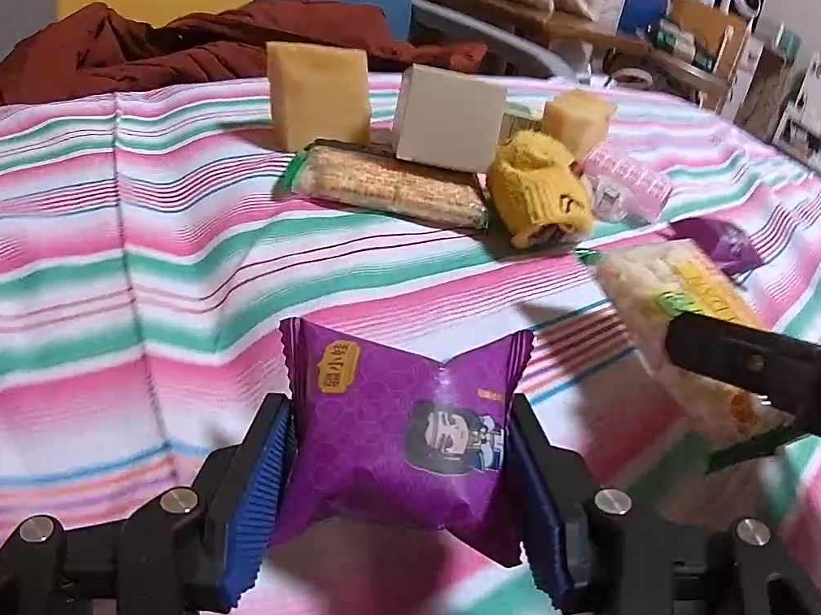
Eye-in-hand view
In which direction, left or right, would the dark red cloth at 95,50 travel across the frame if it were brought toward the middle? right
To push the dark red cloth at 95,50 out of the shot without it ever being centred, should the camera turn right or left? right
